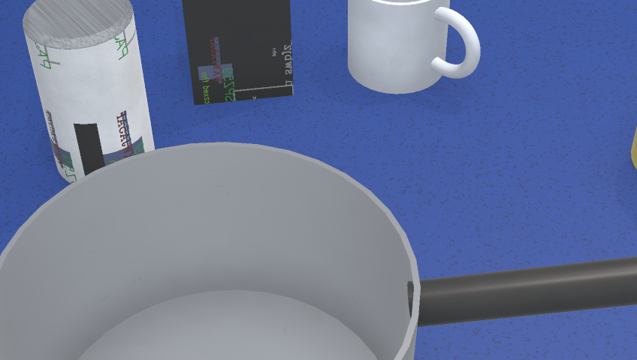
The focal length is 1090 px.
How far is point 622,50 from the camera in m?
0.823

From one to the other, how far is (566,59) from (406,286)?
1.152 ft

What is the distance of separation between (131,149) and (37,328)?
0.172 meters

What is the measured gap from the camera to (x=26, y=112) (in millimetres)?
780

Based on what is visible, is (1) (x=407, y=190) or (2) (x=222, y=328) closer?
(2) (x=222, y=328)

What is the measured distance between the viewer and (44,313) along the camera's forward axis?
567 millimetres

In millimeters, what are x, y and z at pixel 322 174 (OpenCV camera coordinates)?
(2, -3, 565)

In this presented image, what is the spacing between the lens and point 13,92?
2.615 ft

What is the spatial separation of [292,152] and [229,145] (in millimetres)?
34

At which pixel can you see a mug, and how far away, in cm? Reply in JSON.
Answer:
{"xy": [406, 43], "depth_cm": 75.9}

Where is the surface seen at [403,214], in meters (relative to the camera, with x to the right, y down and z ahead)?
(0.054, 0.022, 0.698)

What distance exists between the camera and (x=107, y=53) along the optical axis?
2.123 feet

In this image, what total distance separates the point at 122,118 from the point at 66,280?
14.0 centimetres

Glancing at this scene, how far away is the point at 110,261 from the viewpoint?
599mm

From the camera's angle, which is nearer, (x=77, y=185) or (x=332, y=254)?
(x=77, y=185)

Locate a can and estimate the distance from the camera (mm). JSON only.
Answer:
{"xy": [89, 82], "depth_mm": 654}

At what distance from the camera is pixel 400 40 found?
757mm

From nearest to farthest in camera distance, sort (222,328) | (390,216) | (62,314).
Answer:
(390,216)
(62,314)
(222,328)

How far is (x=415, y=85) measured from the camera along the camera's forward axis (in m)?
0.786
